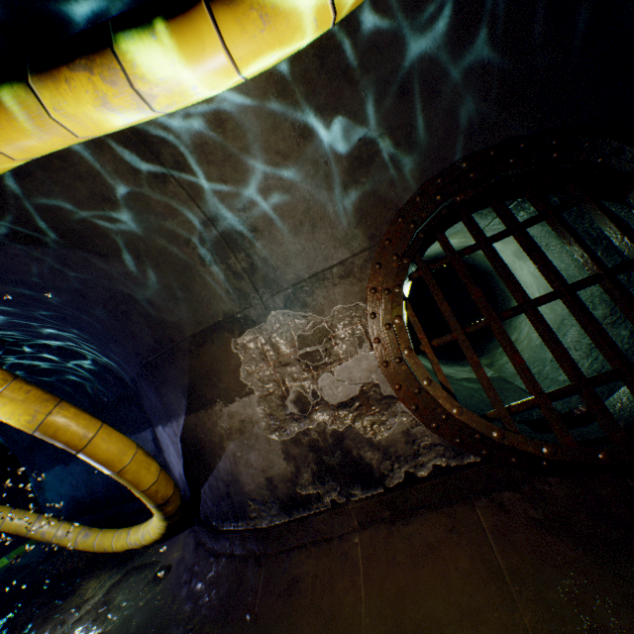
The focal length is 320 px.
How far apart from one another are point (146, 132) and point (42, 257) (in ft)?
6.41

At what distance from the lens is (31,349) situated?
20.9ft

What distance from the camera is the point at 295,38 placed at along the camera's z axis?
4.93 ft

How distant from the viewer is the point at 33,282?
3.75m

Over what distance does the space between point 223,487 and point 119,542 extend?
13.0 ft

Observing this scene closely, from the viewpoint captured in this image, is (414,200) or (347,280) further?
(347,280)

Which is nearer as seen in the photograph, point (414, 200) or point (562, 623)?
point (562, 623)

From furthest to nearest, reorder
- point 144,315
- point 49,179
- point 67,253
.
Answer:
point 144,315, point 67,253, point 49,179

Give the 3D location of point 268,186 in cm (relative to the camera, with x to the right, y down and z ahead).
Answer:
(-48, -129, 315)

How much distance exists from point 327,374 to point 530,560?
92.2 inches

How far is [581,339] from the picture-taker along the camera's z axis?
170 inches

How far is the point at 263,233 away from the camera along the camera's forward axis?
341 centimetres

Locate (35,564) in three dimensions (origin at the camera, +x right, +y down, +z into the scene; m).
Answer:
(-7.40, 6.49, 8.32)

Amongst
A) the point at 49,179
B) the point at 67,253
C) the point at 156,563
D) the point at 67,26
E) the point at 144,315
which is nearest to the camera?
the point at 67,26

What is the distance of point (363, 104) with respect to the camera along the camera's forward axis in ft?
9.14

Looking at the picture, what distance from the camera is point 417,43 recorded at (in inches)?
100

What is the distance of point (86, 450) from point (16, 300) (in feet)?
7.40

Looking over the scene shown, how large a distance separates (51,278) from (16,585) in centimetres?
875

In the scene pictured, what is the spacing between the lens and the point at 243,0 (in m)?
1.36

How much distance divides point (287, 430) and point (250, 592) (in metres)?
1.74

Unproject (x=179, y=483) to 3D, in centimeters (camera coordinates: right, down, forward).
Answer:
(-278, 338, 642)

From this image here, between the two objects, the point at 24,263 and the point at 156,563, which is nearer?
the point at 24,263

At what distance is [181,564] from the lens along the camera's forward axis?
4742 millimetres
